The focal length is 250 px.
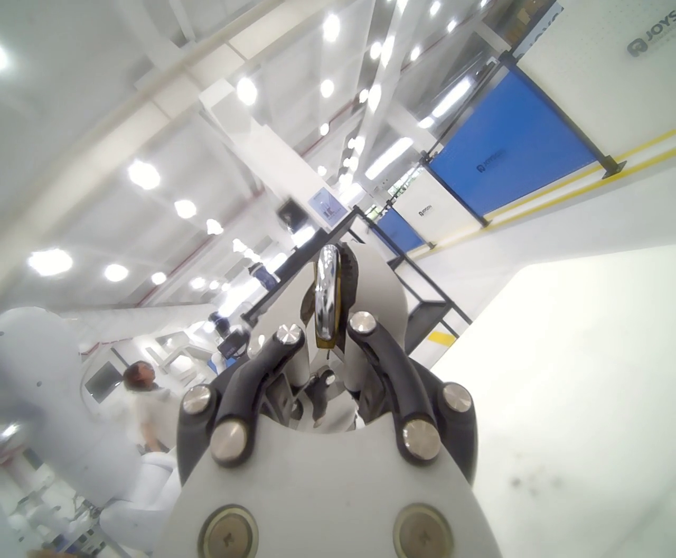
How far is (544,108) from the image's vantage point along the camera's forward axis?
5.498 ft

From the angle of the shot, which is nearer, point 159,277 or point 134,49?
point 134,49

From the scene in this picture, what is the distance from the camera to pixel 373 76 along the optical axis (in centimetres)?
477.0

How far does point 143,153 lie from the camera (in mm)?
2671

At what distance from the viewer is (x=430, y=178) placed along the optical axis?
2.929m

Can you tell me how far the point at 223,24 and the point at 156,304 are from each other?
17.182 feet

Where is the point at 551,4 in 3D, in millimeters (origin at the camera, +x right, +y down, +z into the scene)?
(1201, -1460, 1229)

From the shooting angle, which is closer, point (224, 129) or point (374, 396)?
point (374, 396)

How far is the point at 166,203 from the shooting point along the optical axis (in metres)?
3.772

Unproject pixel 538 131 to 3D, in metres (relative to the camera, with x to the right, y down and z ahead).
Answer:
(1.523, -1.011, 1.815)

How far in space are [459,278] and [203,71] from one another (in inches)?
133.56

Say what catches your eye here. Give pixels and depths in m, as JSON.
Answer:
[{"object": "chrome shackle", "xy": [327, 297], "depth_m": 0.102}]

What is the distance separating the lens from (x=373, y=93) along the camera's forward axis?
4716 mm

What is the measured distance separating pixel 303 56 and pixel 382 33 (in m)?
1.657

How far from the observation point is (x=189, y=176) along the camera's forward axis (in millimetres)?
3727

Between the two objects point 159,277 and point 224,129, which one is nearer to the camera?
point 224,129

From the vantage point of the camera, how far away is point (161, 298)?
5.409 metres

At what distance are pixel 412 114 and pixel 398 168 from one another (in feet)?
3.832
